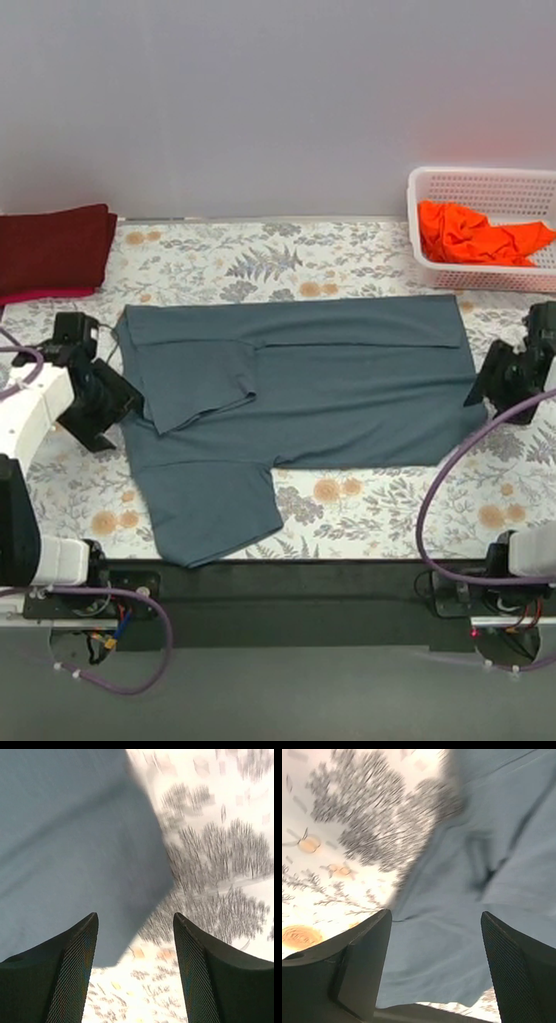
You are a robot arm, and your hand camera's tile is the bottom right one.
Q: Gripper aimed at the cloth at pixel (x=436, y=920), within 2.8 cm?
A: no
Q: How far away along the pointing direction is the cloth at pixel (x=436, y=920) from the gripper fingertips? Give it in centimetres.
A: about 3.6 cm
